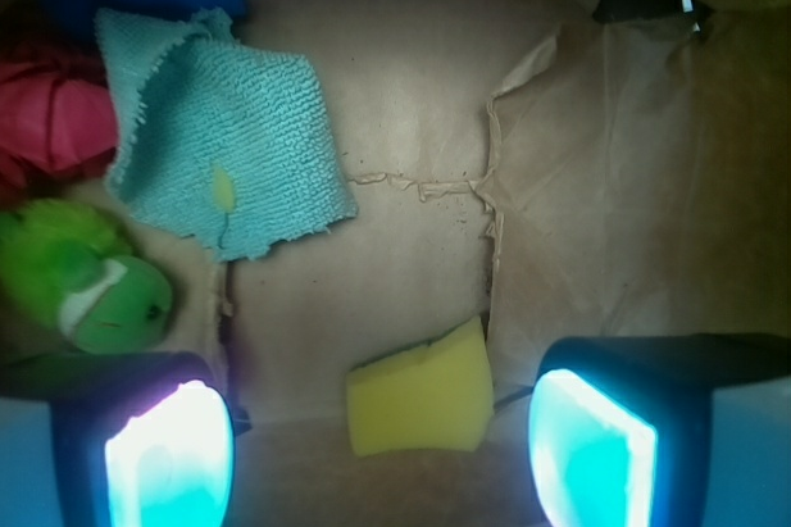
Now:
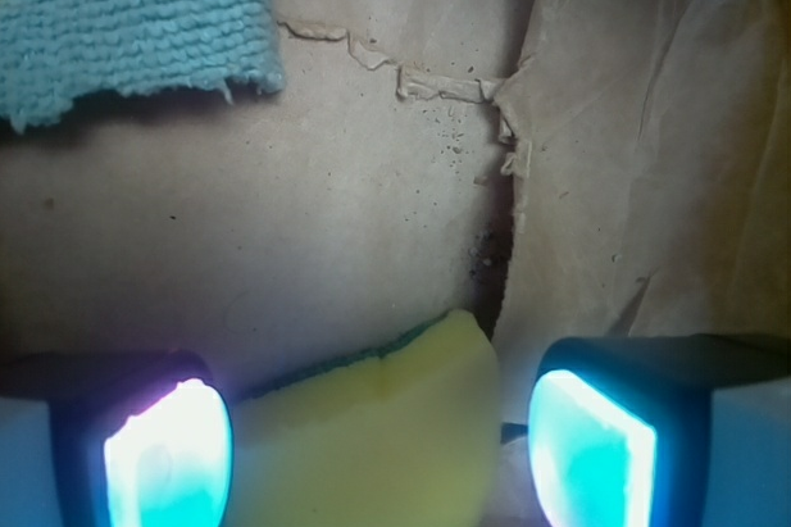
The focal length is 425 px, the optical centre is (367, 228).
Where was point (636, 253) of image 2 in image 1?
[618, 266]
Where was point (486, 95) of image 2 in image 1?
[473, 189]
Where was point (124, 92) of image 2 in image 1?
[288, 240]
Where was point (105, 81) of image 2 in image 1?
[280, 237]
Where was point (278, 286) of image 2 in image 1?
[369, 309]
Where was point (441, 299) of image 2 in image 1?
[468, 309]
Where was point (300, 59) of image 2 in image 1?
[364, 194]
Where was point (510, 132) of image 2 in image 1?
[492, 208]
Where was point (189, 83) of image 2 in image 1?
[312, 232]
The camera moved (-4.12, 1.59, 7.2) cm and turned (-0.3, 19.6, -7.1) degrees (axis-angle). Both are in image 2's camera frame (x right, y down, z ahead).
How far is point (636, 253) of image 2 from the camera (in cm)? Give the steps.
Same point in image 1: (618, 266)
Lens distortion: too large to triangulate
Depth ≈ 12.1 cm
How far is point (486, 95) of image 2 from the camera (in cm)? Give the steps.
Same point in image 1: (473, 189)
Lens distortion: small
With the camera's turn undone = (473, 189) rotated by (0.3, -19.6, 7.1) degrees = (330, 192)
Parallax in x = 330 − 486 = -156 px
Pixels from centre = 330 − 367 = -37 px
Depth = (focal length × move right − pixels from centre × move ahead) ÷ parallax = (425 × (-4.12) − (-37) × 7.2) ÷ (-156) = (-1751 − (-266.4)) ÷ (-156) = -1484.6 ÷ (-156) = 9.5 cm
